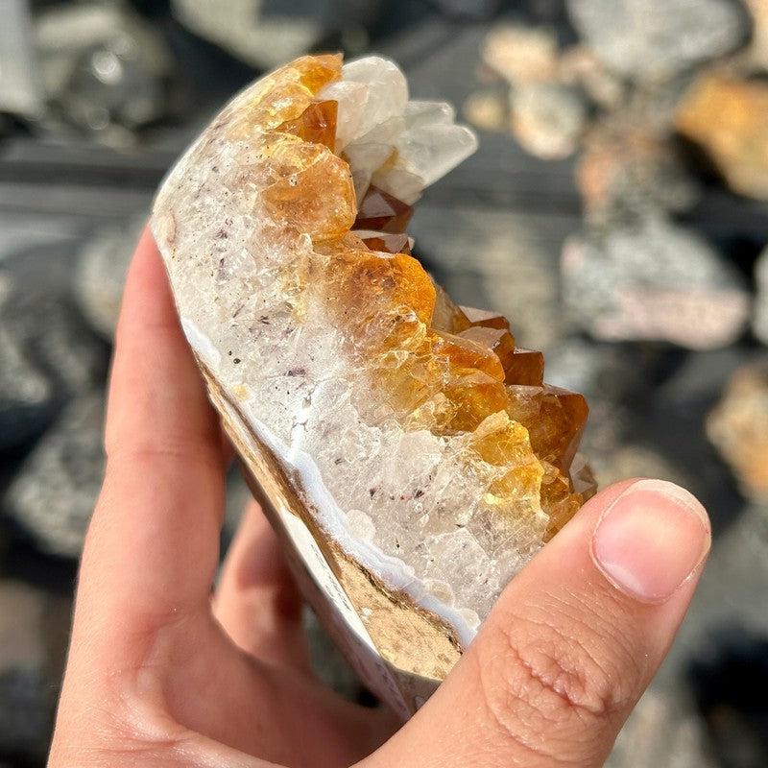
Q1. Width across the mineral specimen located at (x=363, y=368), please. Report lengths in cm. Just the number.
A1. 4.5

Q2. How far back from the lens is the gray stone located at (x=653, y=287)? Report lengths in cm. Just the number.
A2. 44.4

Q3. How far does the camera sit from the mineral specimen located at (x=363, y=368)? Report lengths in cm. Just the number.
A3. 19.0

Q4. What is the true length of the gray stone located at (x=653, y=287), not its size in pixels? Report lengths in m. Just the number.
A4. 0.068

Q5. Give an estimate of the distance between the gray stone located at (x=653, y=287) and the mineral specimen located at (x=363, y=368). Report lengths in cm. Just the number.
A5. 27.3

